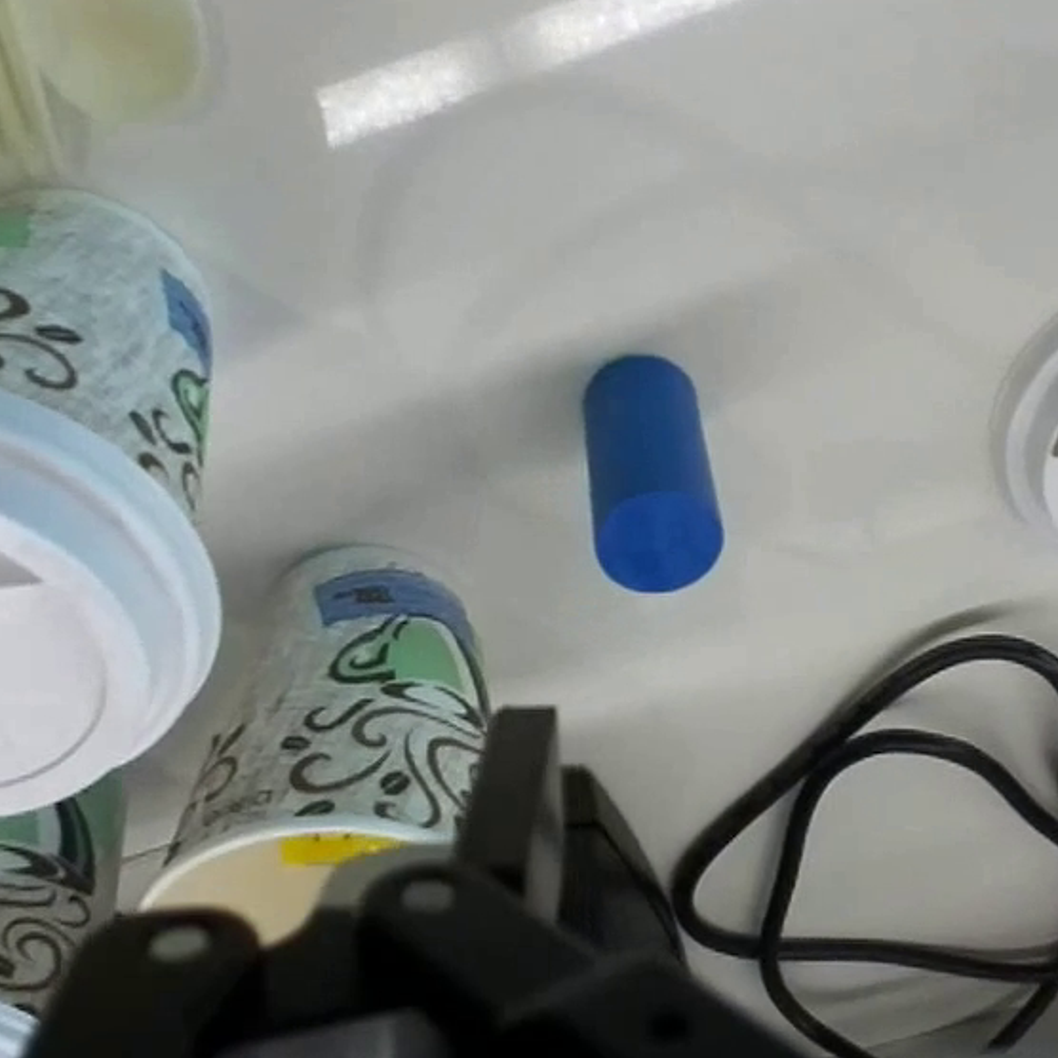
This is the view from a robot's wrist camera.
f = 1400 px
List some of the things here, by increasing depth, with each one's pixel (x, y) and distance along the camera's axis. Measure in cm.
- patterned paper cup: [360, 729]; 31.1 cm
- blue cylinder: [655, 510]; 31.2 cm

